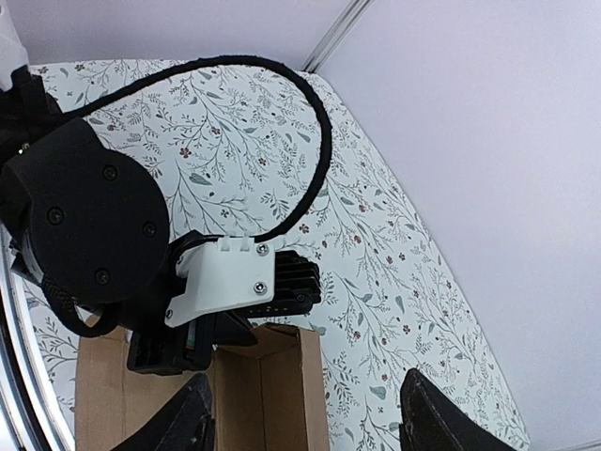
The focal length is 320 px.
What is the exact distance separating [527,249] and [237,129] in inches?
23.18

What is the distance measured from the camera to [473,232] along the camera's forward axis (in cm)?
60.1

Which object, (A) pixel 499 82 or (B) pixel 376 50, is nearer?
(A) pixel 499 82

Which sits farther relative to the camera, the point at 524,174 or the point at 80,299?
the point at 524,174

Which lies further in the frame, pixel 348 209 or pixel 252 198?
pixel 348 209

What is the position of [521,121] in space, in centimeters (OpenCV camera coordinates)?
(41.3, -19.1, 48.2)

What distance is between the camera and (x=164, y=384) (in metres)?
0.267

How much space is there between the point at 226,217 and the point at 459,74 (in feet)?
1.729

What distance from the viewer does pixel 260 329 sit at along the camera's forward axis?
249mm

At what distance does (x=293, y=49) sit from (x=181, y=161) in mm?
483

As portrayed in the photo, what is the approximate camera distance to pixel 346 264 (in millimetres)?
487

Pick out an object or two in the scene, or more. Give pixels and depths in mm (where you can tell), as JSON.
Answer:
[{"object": "black cable", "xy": [326, 141]}, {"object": "paper box", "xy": [282, 395], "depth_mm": 266}]

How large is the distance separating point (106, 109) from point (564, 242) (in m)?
0.809

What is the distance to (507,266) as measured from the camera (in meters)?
0.555

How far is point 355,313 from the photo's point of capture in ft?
1.472

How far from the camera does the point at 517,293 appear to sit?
1.790 feet

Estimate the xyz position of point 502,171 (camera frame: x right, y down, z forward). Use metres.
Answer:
(0.390, -0.100, 0.531)

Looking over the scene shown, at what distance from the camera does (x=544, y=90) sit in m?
0.433
